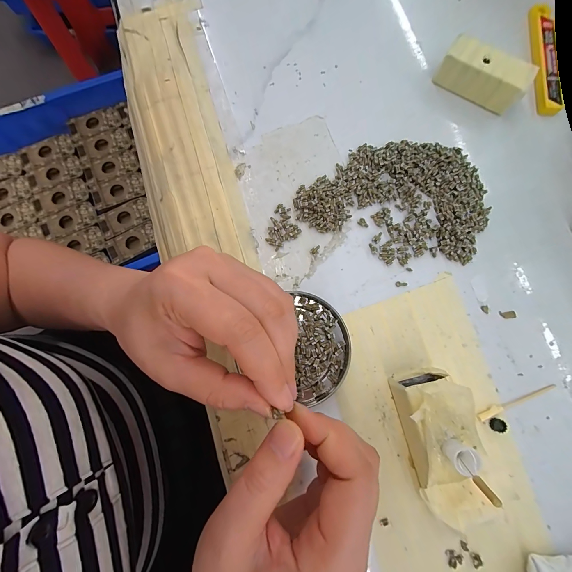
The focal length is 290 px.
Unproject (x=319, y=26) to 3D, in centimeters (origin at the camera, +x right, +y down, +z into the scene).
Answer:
(3.0, -23.5, 26.4)

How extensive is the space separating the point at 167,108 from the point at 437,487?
0.331m

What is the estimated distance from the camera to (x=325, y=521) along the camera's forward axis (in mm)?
122

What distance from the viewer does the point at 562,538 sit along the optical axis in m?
0.187

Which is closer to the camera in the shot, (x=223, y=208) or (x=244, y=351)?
(x=244, y=351)

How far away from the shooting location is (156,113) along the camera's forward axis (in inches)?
9.57

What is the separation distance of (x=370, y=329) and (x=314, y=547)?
13.1 centimetres

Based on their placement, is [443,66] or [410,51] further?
[410,51]

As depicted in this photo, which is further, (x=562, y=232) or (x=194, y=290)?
(x=562, y=232)

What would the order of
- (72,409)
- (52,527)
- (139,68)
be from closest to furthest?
1. (52,527)
2. (72,409)
3. (139,68)

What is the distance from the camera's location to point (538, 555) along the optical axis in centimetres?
18.1

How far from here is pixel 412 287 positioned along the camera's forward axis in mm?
219

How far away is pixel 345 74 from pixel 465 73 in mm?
94

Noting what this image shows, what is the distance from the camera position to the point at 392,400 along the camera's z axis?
20.5 centimetres

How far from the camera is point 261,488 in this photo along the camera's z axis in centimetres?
12.5

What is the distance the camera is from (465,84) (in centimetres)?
23.3

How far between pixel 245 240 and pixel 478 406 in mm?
205

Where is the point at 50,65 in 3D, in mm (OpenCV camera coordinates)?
(-994, -930, 1227)

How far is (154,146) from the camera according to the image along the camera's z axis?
0.781 feet

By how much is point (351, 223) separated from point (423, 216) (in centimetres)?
5.5

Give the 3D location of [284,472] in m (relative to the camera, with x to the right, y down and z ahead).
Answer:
(0.000, 0.080, 0.126)

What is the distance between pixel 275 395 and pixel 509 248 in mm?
217

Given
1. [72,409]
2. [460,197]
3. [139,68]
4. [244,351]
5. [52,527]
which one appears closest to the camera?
[244,351]
